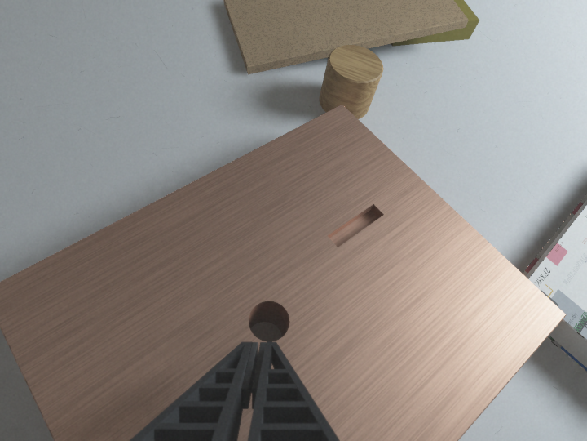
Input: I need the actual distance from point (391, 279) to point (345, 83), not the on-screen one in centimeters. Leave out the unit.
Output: 12.1
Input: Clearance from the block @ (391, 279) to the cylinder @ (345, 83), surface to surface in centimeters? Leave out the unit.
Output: 1.7
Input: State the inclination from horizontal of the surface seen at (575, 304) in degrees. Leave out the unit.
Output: 0
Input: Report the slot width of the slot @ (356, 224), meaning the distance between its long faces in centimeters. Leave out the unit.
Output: 0.7
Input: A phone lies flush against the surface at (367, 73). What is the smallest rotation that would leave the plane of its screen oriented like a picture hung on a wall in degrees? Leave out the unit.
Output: 90
